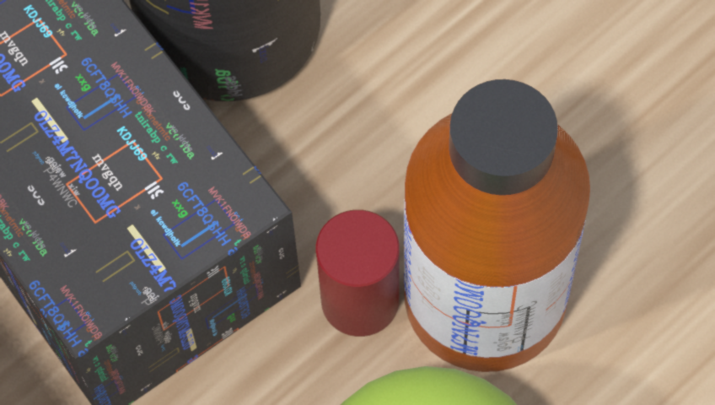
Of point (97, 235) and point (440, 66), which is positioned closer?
point (97, 235)

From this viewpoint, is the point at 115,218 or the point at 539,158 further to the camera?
the point at 115,218

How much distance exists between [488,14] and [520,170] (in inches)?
6.97

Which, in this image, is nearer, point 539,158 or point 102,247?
point 539,158

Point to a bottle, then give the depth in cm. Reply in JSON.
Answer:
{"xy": [492, 228], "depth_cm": 56.3}

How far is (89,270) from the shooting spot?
1.974 ft

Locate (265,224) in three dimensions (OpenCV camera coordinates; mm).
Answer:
(-28, 7, 607)

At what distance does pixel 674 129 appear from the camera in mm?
689

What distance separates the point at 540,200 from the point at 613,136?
0.441 feet

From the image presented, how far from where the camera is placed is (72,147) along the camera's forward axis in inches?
24.37

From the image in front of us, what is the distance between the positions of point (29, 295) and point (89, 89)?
0.071 m

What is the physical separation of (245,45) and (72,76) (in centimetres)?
6.1

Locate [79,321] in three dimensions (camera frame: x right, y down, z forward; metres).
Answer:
(-0.084, 0.036, 0.595)

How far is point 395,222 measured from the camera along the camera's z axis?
0.677 meters

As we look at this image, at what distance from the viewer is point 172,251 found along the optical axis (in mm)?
604

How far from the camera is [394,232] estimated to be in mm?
624

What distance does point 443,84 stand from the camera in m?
0.698

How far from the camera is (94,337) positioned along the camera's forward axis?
0.593m
